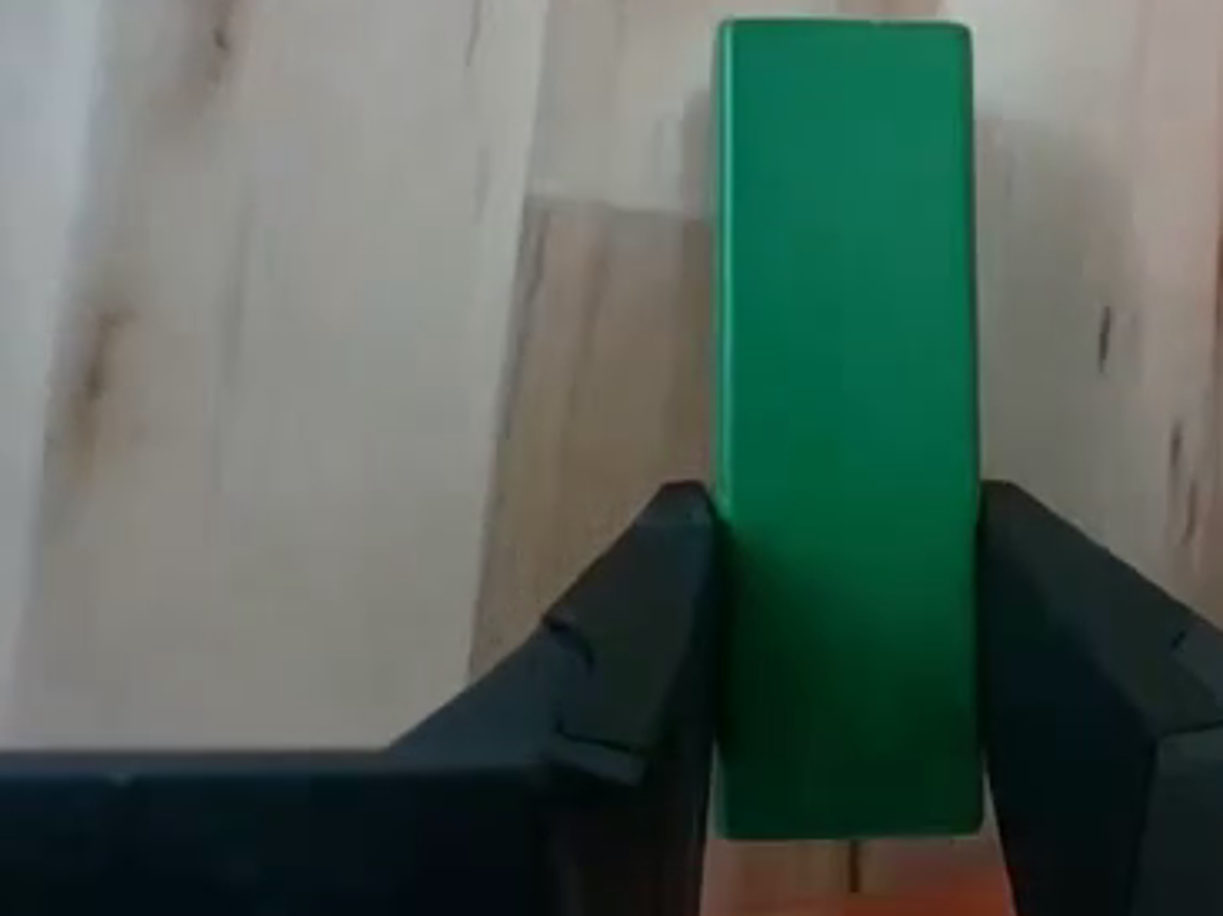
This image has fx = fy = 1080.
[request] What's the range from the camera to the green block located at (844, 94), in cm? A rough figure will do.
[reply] 9 cm
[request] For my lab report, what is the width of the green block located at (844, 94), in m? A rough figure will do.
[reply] 0.02 m
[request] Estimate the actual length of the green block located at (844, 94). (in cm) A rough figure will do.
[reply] 7 cm
